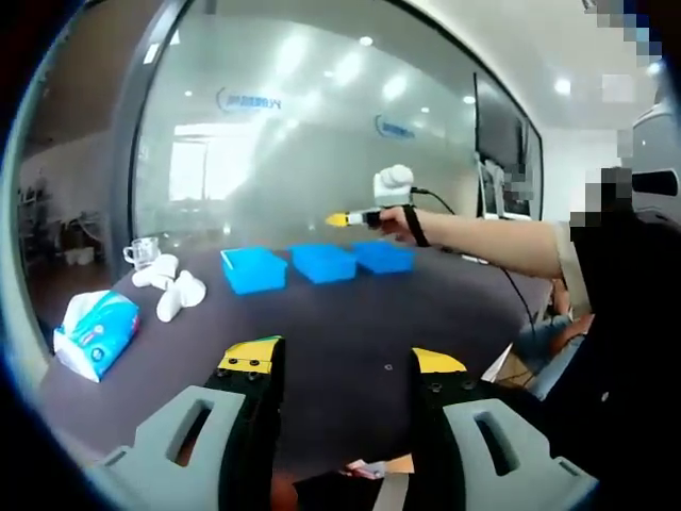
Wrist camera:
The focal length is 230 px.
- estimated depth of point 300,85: 67.4 centimeters.
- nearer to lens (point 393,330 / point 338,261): Point 393,330.
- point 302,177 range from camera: 77.3 centimeters.
